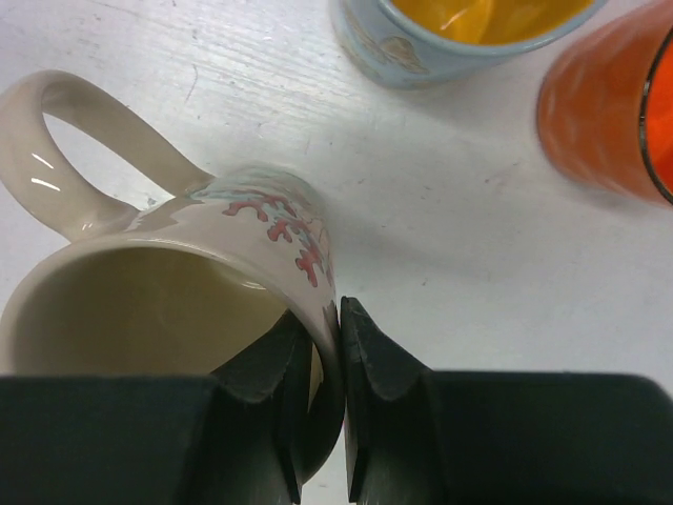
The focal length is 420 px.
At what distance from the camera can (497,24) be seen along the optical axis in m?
0.200

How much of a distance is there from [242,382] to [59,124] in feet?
0.725

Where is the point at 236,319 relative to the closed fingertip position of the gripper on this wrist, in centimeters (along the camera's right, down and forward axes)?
(-4.2, 1.2, 4.0)

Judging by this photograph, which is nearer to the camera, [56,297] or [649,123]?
[56,297]

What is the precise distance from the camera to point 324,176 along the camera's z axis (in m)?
0.231

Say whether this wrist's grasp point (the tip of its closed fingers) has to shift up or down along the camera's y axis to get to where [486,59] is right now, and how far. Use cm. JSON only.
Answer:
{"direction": "up", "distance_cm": 7.2}

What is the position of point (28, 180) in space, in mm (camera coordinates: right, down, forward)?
(-74, -17, 99)

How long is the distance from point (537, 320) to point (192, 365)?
0.669 ft

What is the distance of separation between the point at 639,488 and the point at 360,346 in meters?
0.067

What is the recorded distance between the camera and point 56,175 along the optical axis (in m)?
0.101

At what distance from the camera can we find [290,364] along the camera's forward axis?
0.083m

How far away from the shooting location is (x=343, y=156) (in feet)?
0.747

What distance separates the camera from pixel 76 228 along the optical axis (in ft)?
0.338

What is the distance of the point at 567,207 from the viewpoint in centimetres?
23.6

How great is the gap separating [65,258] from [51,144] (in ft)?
0.098

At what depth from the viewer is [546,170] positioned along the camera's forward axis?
23.0 cm

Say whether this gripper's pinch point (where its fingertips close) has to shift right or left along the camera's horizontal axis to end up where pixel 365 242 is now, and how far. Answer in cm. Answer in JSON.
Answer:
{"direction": "right", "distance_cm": 2.1}

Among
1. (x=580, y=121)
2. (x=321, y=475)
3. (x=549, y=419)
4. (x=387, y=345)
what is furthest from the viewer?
(x=321, y=475)

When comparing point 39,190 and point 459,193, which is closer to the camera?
point 39,190

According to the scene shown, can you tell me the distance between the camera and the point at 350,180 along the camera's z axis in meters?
0.231

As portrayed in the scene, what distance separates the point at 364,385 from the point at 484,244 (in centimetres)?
19.3

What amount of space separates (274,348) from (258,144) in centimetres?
15.8

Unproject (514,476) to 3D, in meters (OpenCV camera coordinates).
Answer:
(0.013, 0.016, 0.029)

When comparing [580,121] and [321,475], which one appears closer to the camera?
[580,121]

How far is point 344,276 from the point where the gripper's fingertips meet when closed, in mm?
98

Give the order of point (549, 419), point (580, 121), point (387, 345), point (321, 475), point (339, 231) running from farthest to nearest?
point (321, 475), point (339, 231), point (580, 121), point (387, 345), point (549, 419)

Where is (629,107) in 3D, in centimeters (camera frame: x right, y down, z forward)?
(10.6, -5.1, 14.7)
